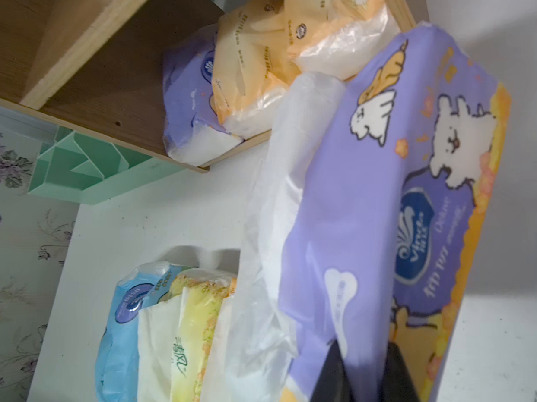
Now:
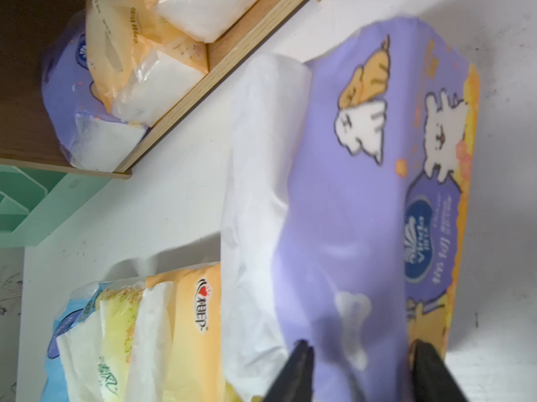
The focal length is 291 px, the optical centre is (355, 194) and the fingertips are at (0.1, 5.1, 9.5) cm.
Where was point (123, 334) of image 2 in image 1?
[203, 323]
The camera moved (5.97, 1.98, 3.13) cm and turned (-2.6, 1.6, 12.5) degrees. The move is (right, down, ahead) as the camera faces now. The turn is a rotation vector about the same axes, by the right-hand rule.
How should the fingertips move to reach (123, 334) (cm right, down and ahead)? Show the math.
Match in image 1: (203, 323)
Lens distortion: small
Corrected for the turn = (203, 323) rotated by (2.6, -1.6, -12.5) degrees = (226, 339)
Shift in x = 226 - 123 = 103 px
Pixels from centre = 226 - 355 = -129 px
Depth = (focal length * move right - pixels from centre * move ahead) / shift = (291 * 5.97 - (-129) * 3.13) / 103 = (1737.27 - (-403.77)) / 103 = 2141.04 / 103 = 20.8 cm
Right of the camera: about -16.6 cm
Down from the camera: about 9.4 cm
Offset = (right, down, depth) - fingertips = (-16.6, 9.4, 20.8) - (0.1, 5.1, 9.5) = (-16.7, 4.3, 11.3) cm
Between the fingers? no
